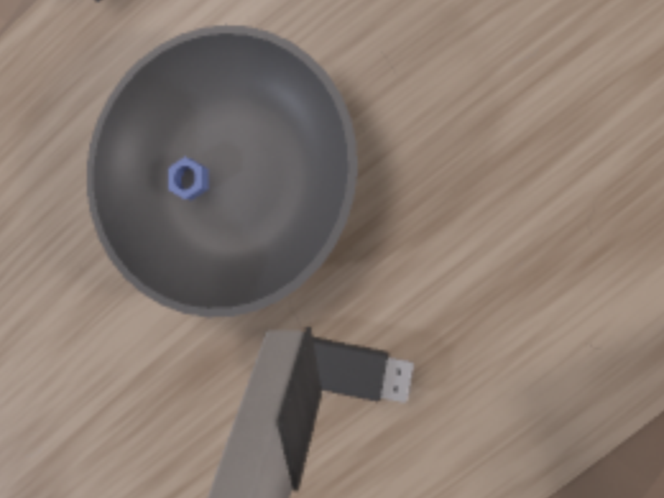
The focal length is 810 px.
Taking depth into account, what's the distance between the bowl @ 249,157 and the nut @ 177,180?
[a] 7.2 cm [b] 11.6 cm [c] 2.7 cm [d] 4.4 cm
[c]
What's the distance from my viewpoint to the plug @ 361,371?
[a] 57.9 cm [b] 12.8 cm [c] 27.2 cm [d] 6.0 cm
[c]
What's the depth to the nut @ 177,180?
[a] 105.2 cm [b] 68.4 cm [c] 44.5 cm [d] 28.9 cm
[d]
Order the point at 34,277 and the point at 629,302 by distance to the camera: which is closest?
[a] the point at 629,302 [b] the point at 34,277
[a]
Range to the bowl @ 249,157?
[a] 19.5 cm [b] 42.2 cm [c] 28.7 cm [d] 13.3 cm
[c]
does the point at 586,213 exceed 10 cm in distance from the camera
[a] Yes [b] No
[a]
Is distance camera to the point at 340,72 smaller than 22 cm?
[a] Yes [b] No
[b]
